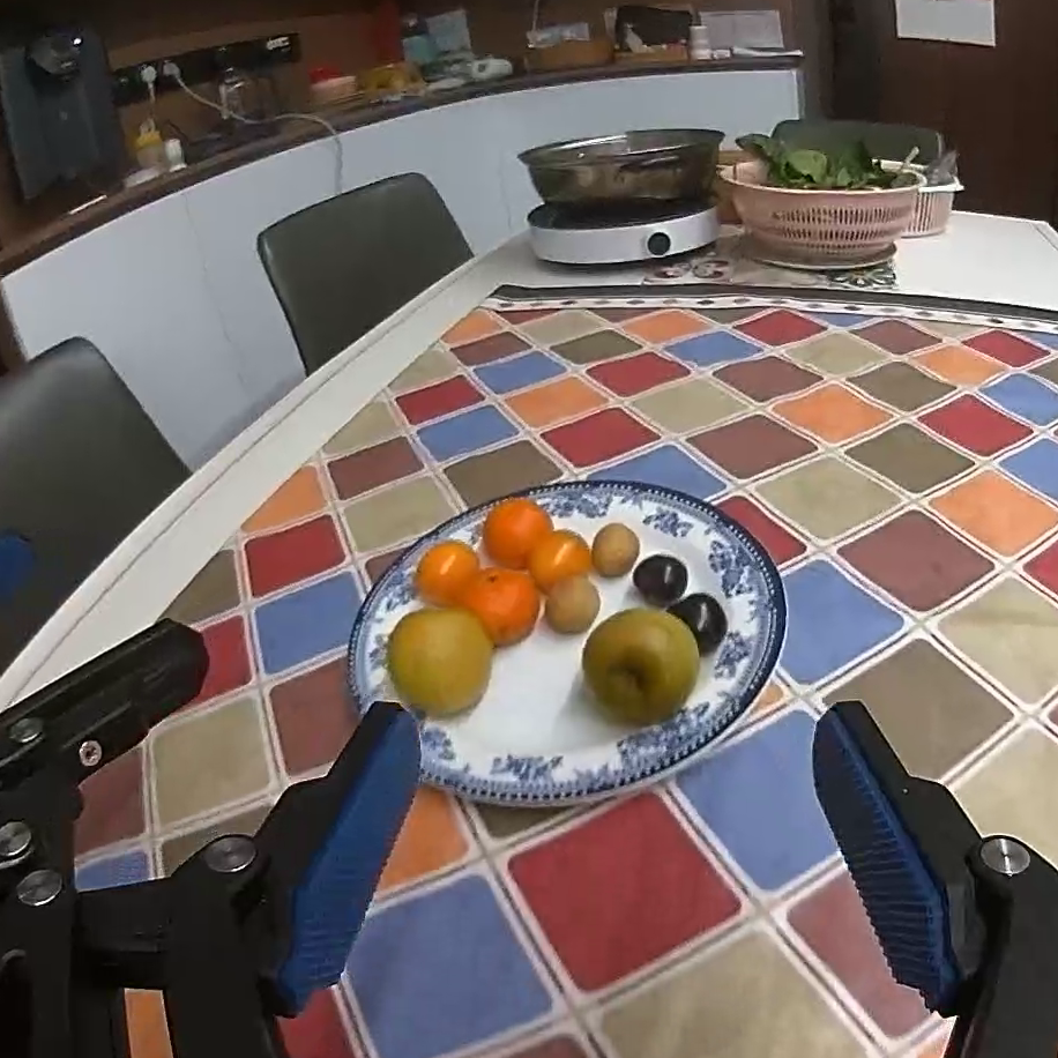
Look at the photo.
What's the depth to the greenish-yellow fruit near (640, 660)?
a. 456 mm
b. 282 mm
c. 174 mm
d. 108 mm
b.
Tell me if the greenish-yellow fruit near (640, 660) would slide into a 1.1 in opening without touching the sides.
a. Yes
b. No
b.
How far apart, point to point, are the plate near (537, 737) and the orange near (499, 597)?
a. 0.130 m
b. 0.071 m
b.
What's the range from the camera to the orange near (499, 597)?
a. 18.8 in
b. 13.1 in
b.
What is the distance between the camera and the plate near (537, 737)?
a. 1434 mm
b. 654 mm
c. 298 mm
c.
